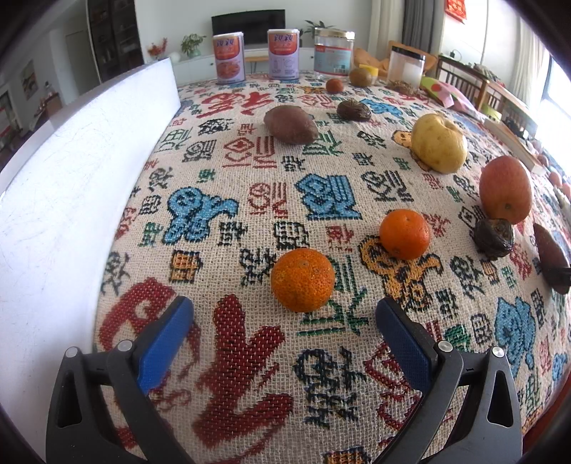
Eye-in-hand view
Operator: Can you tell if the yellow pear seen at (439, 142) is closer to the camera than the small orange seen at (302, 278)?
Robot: no
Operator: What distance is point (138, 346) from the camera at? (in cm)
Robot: The camera sees point (138, 346) at a depth of 6.2 cm.
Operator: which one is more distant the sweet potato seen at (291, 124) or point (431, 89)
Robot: In this photo, of the sweet potato seen at (291, 124) and point (431, 89), the more distant one is point (431, 89).
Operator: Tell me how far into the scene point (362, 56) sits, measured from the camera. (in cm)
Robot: From the lens, point (362, 56) is about 139.3 cm away.
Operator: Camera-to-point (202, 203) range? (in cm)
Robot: The camera sees point (202, 203) at a depth of 15.9 cm.
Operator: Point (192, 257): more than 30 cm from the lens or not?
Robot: no
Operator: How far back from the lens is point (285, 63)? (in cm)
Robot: From the viewpoint of this photo, point (285, 63) is 34.2 cm away.
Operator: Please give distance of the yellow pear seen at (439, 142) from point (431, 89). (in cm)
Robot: Measured point to point, the yellow pear seen at (439, 142) and point (431, 89) are 40.2 cm apart.
